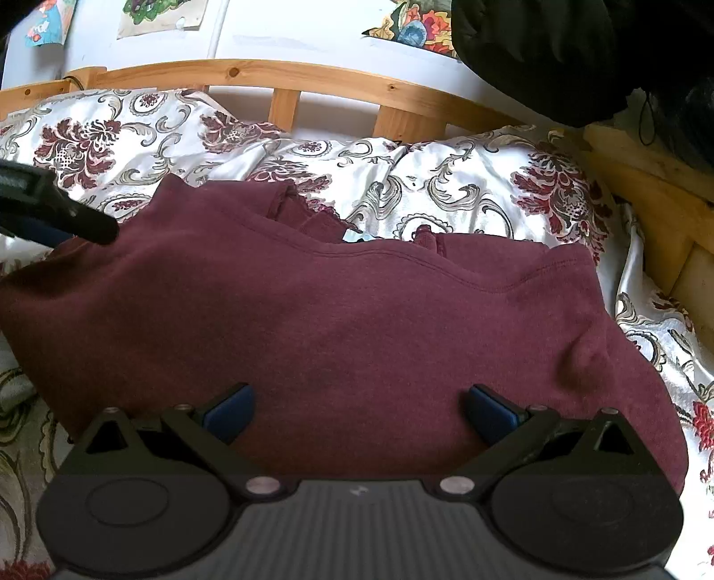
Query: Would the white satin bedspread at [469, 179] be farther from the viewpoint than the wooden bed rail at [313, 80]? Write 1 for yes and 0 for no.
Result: 0
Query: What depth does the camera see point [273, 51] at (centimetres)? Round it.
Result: The depth is 48 centimetres.
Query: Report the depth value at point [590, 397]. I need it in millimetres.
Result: Maybe 122 millimetres.
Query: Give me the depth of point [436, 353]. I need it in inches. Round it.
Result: Somewhere near 7 inches.
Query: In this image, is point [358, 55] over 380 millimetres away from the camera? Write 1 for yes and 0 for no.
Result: 1
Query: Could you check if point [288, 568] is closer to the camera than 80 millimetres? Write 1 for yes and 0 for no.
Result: 1
